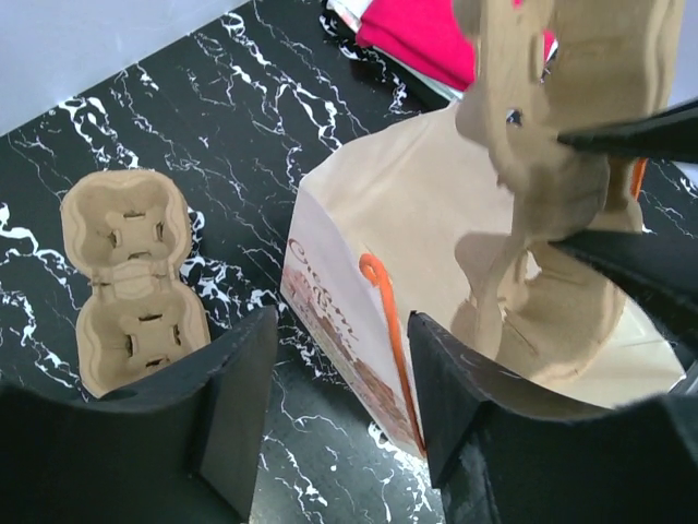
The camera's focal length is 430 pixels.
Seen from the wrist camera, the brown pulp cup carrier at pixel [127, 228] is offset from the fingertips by 23 cm to the left.
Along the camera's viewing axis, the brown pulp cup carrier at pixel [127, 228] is 43 cm out.
